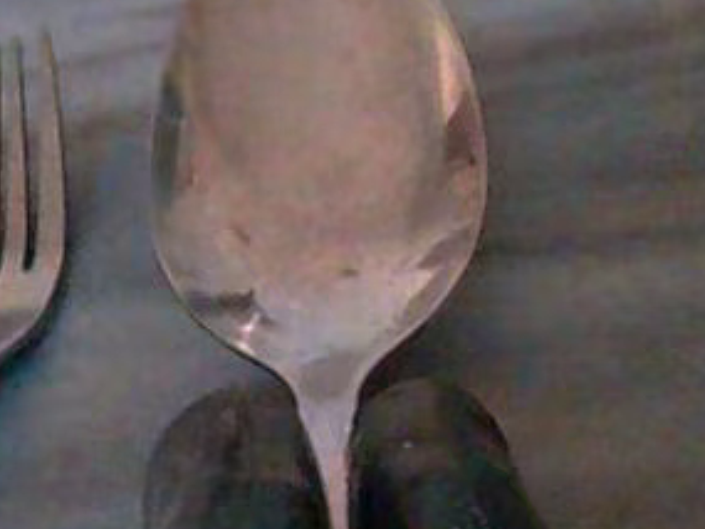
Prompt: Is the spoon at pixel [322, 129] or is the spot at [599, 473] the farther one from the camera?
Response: The spoon at pixel [322, 129].

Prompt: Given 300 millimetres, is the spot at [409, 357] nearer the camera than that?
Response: Yes.

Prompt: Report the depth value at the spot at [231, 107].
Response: 12.7 centimetres.

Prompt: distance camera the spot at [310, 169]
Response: 12.5 centimetres.

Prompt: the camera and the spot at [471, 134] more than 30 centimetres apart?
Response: No.

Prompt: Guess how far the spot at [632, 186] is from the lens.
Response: 12.3 centimetres.

